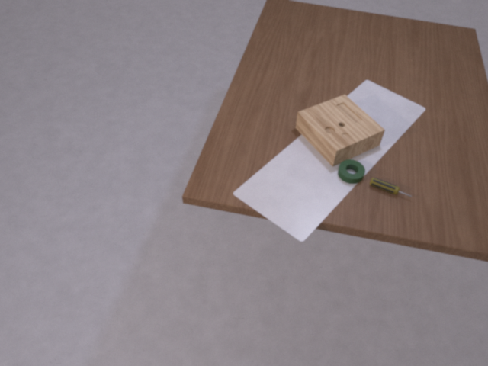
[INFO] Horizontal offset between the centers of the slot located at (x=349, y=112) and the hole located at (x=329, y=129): 0.10 m
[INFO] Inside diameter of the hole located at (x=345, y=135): 0.02 m
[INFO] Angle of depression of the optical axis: 49 degrees
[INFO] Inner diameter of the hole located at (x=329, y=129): 0.03 m
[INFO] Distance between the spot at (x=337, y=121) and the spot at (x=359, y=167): 0.14 m
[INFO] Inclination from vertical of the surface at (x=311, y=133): 1 degree
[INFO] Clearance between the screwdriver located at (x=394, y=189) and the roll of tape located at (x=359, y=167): 0.02 m
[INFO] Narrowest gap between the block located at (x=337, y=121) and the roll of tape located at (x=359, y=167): 0.01 m
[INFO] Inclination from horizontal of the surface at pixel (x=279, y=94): 0 degrees
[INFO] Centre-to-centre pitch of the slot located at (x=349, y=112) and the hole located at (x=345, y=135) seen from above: 0.10 m
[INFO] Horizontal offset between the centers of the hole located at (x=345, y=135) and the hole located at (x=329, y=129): 0.04 m
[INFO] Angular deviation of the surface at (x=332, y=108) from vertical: 90 degrees
